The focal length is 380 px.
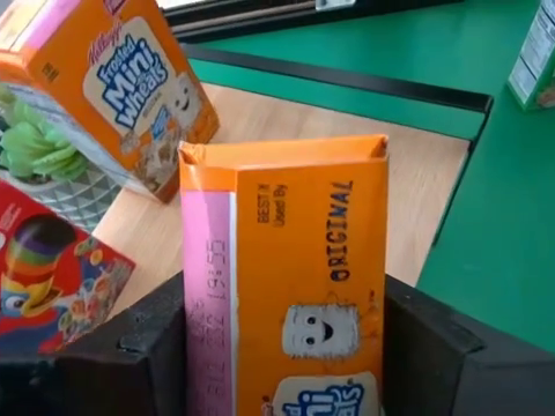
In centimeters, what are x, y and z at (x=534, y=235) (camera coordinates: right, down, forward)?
(21.3, 2.3, 32.8)

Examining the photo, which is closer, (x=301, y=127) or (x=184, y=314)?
(x=184, y=314)

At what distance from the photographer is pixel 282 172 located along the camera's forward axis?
6.5cm

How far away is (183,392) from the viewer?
75mm

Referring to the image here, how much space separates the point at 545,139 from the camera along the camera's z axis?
36.4cm

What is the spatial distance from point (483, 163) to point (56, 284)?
0.36m

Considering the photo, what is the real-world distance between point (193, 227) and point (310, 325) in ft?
0.09

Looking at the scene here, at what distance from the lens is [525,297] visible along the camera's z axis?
0.31 m

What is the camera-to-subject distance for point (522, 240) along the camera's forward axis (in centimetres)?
32.8

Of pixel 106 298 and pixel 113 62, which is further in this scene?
pixel 106 298

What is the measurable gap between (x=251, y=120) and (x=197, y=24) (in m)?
0.36

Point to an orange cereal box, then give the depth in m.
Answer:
[282, 277], 0.068 m

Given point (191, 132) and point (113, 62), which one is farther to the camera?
point (191, 132)

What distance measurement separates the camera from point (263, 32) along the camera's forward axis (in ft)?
1.67

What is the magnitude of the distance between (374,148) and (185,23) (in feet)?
1.85

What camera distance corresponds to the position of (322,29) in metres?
0.49

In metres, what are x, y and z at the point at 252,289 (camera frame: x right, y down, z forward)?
(-0.005, 0.015, 0.068)

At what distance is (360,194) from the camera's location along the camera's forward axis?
0.07m
